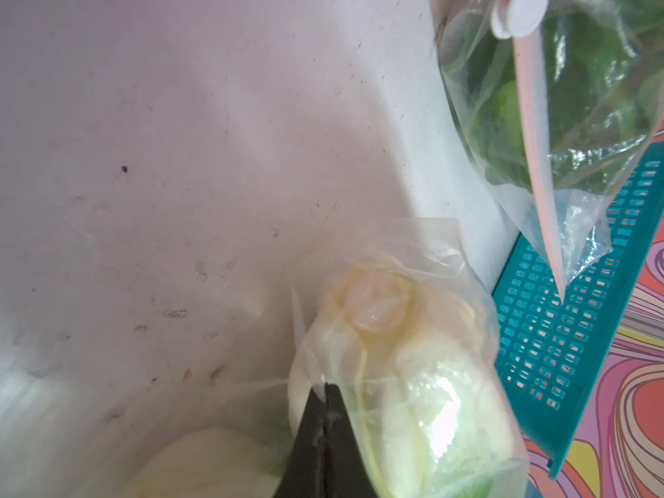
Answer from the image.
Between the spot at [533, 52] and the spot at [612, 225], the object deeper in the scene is the spot at [612, 225].
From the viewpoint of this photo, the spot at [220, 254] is 10.5cm away.
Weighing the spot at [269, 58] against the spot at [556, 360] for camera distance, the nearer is the spot at [269, 58].
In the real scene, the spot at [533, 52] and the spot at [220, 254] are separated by 14.2cm, point to point.
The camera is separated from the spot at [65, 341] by 8.1cm.
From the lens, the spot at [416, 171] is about 17.3cm away.
